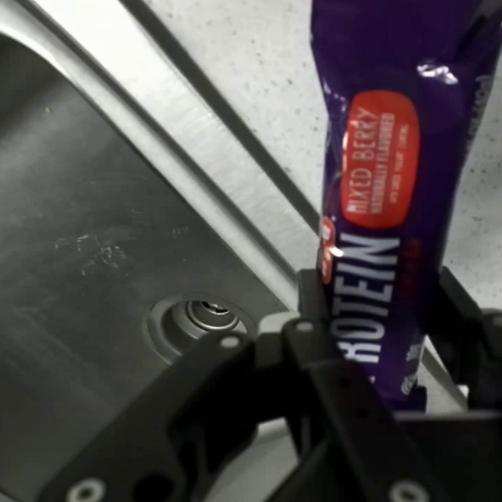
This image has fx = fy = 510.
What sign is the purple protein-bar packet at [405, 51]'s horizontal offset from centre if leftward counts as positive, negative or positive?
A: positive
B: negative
B

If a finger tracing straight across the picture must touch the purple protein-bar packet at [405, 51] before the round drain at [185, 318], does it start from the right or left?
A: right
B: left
A

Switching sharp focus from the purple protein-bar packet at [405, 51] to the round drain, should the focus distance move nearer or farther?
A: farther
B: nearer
A

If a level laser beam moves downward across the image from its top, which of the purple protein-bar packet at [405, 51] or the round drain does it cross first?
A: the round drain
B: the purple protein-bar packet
B

